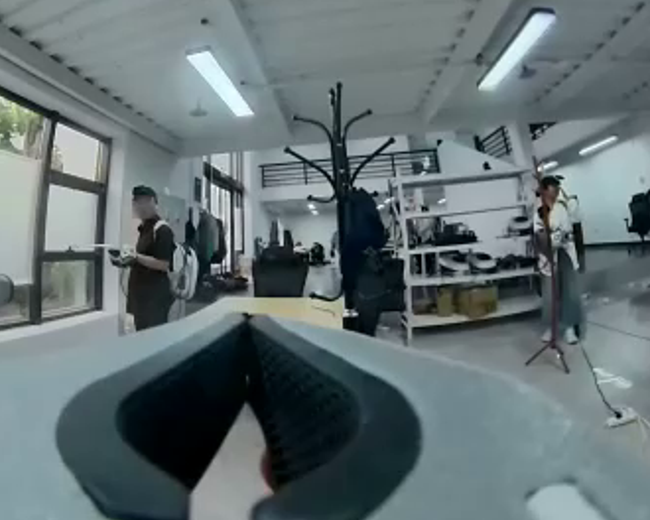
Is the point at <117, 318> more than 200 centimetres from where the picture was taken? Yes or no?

yes

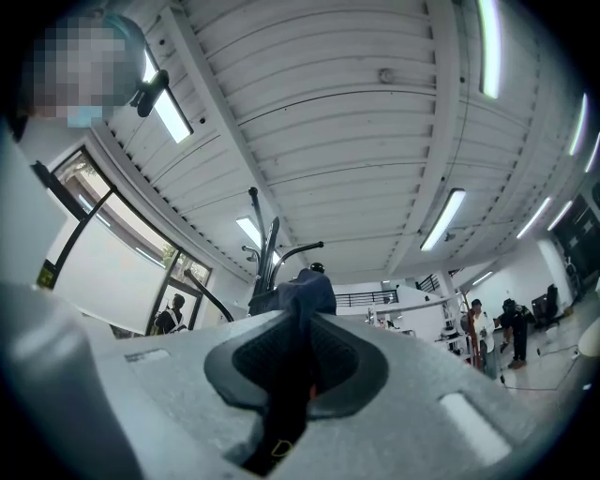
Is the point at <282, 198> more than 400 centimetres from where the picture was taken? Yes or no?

no

